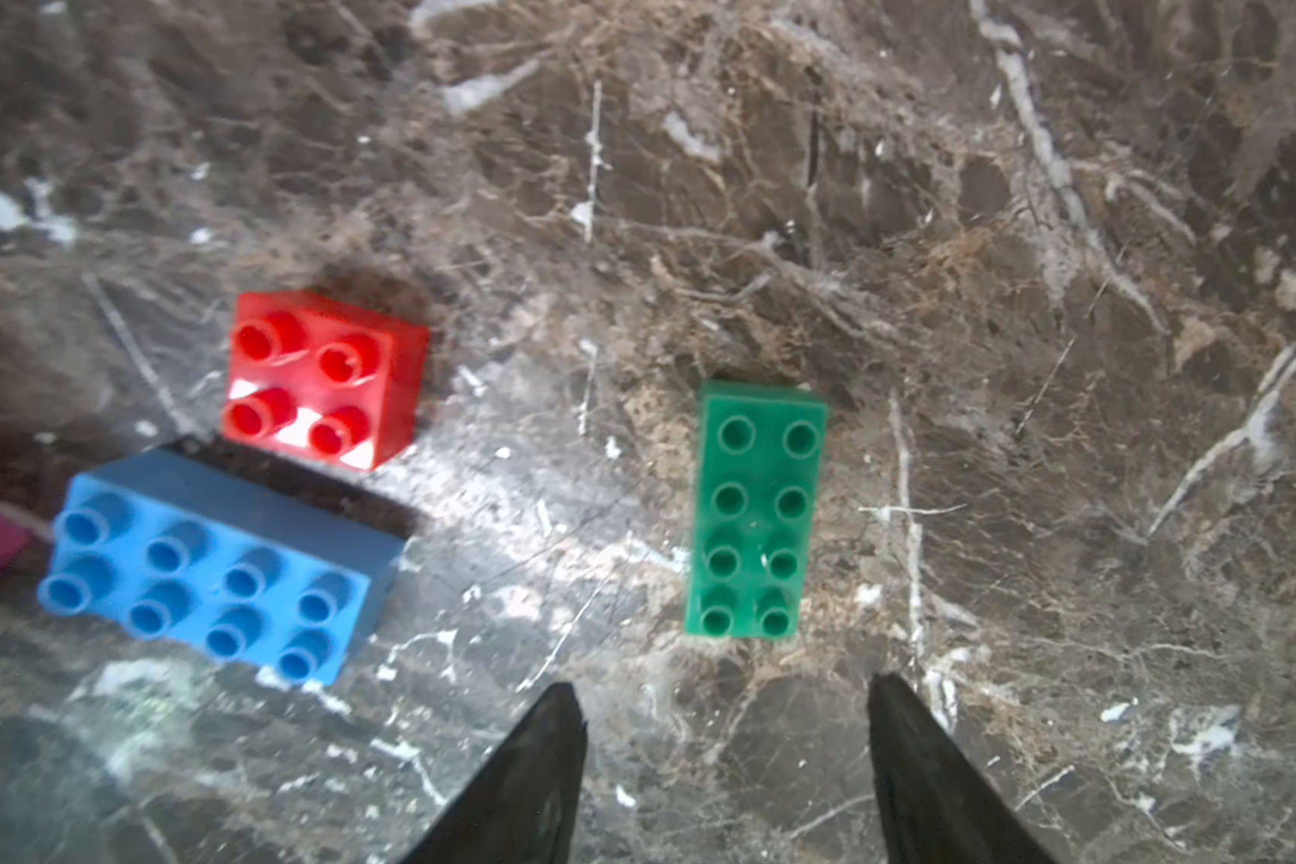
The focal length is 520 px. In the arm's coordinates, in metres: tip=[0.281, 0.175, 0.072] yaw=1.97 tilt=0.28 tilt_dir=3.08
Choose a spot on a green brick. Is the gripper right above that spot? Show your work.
Green brick: pixel (760, 425)
Spot straight below the gripper: (707, 581)
Gap right in the image ~ 0.013 m
Gap up in the image ~ 0.040 m
Image right, in the arm's axes = (cos(yaw), sin(yaw)) = (cos(1.97), sin(1.97)) = (-0.389, 0.921)
Image up, in the arm's axes = (-sin(yaw), cos(yaw)) = (-0.921, -0.389)
Move = gap right * image right + gap up * image up = 0.013 * (-0.389, 0.921) + 0.040 * (-0.921, -0.389) = (-0.042, -0.004) m
Goal = tip + move = (0.281, 0.175) + (-0.042, -0.004) = (0.239, 0.171) m
Distance to move = sqrt((-0.042)**2 + (-0.004)**2) = 0.042 m
Lined up (within 0.02 m)? 0.042 >= 0.02, so no
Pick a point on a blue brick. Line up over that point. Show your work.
Blue brick: pixel (193, 556)
Spot straight below the gripper: (707, 581)
Gap right in the image ~ -0.120 m
Gap up in the image ~ 0.014 m
Image right, in the arm's axes = (cos(yaw), sin(yaw)) = (cos(1.97), sin(1.97)) = (-0.389, 0.921)
Image up, in the arm's axes = (-sin(yaw), cos(yaw)) = (-0.921, -0.389)
Move = gap right * image right + gap up * image up = -0.120 * (-0.389, 0.921) + 0.014 * (-0.921, -0.389) = (0.034, -0.116) m
Goal = tip + move = (0.281, 0.175) + (0.034, -0.116) = (0.315, 0.059) m
Distance to move = sqrt(0.034**2 + (-0.116)**2) = 0.121 m
Lined up before moving (within 0.02 m)? 0.121 >= 0.02, so no
